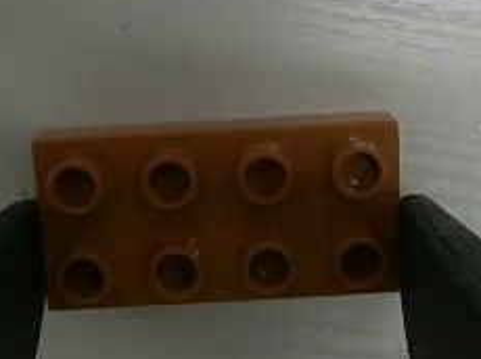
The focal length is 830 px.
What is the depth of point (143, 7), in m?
0.149
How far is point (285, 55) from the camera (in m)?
0.151
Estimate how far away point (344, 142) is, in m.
0.140
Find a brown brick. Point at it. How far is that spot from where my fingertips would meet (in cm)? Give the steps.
Where the fingertips would meet: pixel (224, 217), depth ≈ 14.9 cm
Brown brick: pixel (212, 209), depth ≈ 14.1 cm
Forward = object depth - fingertip depth = 14.1 - 14.9 = -0.8 cm
Right of the fingertips ≈ -0.2 cm
Down from the fingertips ≈ -0.2 cm
Total distance = sqrt(forward^2 + right^2 + down^2) = sqrt((-0.8)^2 + (-0.2)^2 + (-0.2)^2) = 0.8 cm
